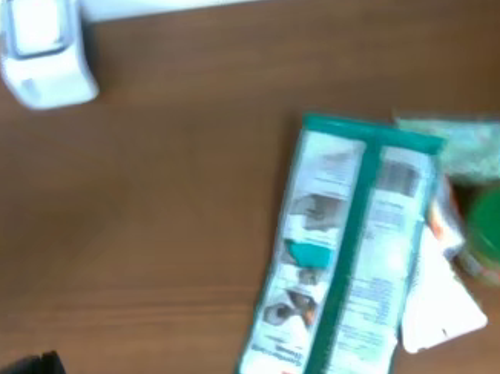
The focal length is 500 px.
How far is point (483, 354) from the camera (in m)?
0.45
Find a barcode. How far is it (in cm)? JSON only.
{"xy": [399, 177], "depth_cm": 46.0}
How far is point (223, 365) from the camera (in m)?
0.46
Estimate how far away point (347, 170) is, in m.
0.48
